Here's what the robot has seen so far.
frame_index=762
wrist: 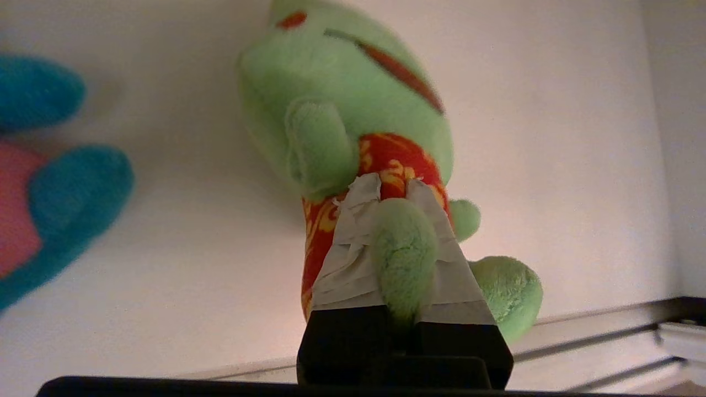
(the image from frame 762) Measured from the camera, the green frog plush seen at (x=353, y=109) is 14.7 cm away.
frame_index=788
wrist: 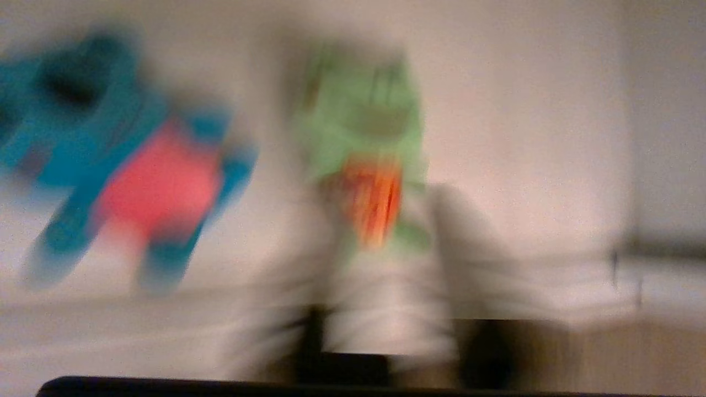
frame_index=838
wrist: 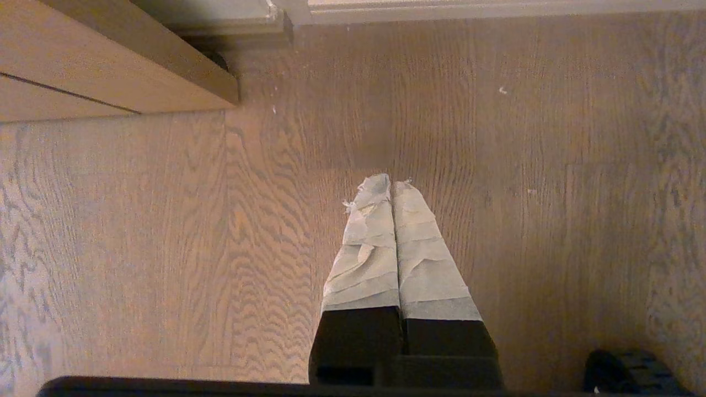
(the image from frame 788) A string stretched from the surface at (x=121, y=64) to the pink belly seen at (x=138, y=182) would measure 9.3 cm.
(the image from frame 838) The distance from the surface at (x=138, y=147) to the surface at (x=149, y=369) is 36.6 cm.
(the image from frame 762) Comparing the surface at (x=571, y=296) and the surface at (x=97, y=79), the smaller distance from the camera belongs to the surface at (x=97, y=79).
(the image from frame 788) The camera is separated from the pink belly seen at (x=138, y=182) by 23.0 cm.
